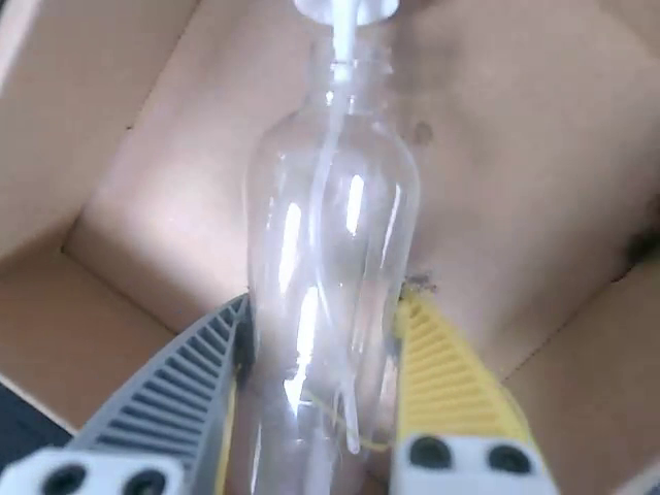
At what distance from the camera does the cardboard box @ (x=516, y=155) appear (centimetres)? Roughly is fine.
Around 15 cm.

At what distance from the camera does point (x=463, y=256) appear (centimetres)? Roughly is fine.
Around 16 cm.

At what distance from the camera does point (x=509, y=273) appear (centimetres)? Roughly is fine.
Around 16 cm.

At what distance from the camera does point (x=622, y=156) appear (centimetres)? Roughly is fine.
Around 14 cm.

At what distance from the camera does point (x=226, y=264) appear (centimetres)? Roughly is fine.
Around 18 cm.

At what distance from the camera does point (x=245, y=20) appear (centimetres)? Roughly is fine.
Around 16 cm.

